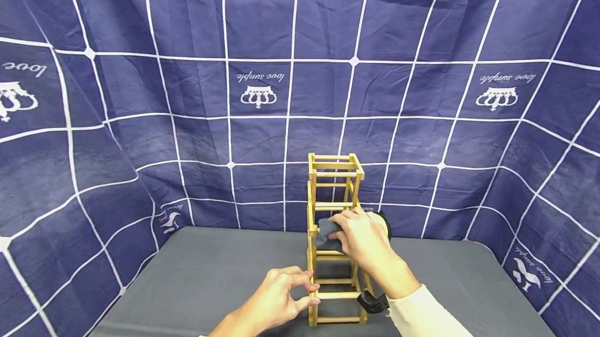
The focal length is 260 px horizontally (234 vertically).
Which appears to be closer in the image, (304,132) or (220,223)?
(304,132)

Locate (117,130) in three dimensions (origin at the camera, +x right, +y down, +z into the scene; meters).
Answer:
(-0.435, -0.102, 0.656)

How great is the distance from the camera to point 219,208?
89.1 centimetres

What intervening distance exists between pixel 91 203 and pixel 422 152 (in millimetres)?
817

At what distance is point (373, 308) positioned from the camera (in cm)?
45.8

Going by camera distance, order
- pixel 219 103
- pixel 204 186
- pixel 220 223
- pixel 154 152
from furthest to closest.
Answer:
pixel 220 223
pixel 204 186
pixel 154 152
pixel 219 103

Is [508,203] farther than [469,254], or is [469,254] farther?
[469,254]

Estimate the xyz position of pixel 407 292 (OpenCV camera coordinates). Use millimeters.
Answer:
(173, 221, 431)

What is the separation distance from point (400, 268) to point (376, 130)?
0.406 m

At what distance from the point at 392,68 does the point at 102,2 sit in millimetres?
651

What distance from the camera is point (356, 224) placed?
497 millimetres

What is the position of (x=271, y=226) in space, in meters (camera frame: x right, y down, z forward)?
(-0.093, 0.216, 0.915)

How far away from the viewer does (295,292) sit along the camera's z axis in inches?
22.18

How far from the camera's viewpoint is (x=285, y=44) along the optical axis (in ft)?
1.961

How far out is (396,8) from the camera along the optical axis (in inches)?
21.90

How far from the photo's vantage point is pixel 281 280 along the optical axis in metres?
0.505

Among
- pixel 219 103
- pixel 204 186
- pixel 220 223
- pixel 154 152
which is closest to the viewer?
pixel 219 103

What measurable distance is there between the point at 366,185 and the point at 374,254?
14.22 inches

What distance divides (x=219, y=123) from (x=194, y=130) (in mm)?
72

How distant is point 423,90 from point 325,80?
262 millimetres

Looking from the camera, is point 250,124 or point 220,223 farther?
point 220,223

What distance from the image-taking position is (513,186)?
0.674 meters

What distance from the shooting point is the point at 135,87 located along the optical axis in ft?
2.134
